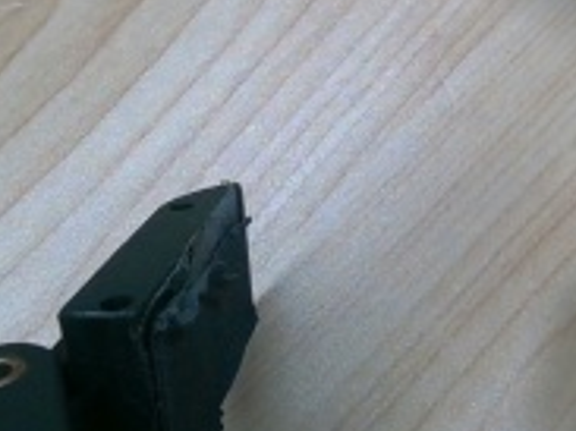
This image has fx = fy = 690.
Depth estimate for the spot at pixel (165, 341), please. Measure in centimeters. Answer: 7.0 cm
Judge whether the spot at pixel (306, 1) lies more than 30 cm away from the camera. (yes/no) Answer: no
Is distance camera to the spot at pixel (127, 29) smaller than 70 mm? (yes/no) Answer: no
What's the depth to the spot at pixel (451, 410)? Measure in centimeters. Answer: 9.7 cm
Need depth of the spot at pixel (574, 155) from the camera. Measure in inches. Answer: 4.6 in
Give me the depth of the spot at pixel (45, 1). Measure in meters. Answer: 0.144 m
